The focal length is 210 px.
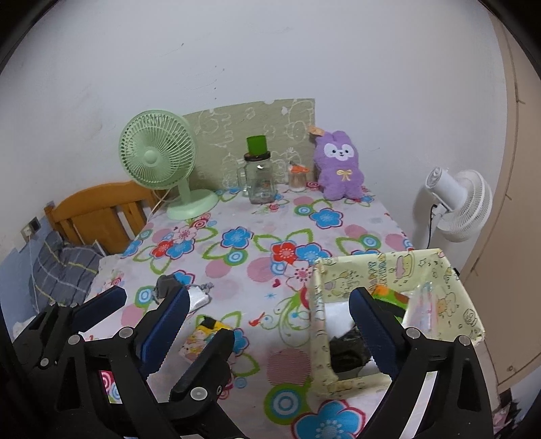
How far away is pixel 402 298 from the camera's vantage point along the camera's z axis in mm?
224

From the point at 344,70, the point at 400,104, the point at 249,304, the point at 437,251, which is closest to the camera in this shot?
the point at 437,251

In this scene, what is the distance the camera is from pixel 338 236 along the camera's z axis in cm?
43.1

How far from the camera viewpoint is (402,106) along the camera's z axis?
1.659 ft

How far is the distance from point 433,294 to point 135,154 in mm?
641

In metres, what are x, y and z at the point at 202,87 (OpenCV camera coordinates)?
(-0.205, -0.445, 0.507)

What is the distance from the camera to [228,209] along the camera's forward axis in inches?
22.71

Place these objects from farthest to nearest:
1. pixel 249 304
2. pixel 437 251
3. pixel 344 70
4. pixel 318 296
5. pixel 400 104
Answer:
pixel 400 104 > pixel 344 70 > pixel 249 304 > pixel 437 251 > pixel 318 296

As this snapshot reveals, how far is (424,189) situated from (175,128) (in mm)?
906

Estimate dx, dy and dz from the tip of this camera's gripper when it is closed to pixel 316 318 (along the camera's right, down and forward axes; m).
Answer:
(0.045, 0.047, 0.053)

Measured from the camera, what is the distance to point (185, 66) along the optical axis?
45.6 centimetres

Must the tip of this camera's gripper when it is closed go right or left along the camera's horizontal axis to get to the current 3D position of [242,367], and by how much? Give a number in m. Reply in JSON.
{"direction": "left", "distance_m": 0.036}

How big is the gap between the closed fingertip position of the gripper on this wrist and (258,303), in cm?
20.4

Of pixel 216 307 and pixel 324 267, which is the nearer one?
pixel 324 267

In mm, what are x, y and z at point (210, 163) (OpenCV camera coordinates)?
(-196, -230, 660)

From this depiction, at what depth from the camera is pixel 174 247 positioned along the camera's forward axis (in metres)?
0.464

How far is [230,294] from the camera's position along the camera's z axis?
0.336 metres

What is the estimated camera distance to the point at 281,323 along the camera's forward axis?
11.16 inches

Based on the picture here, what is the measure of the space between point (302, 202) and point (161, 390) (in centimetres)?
53.2

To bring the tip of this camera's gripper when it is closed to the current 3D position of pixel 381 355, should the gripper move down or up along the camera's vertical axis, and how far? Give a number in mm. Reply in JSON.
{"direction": "down", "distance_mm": 17}

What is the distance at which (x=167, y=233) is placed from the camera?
51.4 cm

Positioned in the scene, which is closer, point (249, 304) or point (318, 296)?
point (318, 296)

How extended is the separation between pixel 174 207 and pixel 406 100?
2.813 feet

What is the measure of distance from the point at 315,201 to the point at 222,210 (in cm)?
26.1

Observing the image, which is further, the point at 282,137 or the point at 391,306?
the point at 282,137

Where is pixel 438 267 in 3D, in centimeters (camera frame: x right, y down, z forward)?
(23.7, 5.0, 21.7)

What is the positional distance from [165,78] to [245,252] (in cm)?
60.7
